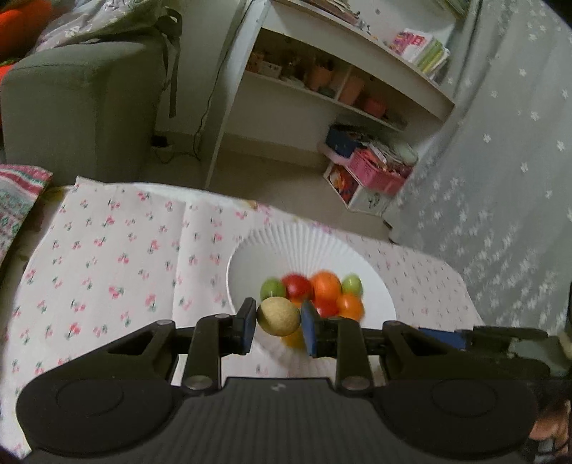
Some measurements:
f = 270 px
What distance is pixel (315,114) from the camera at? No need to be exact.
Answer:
roughly 125 cm
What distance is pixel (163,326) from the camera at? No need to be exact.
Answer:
roughly 9 cm
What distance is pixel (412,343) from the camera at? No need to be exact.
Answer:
roughly 8 cm
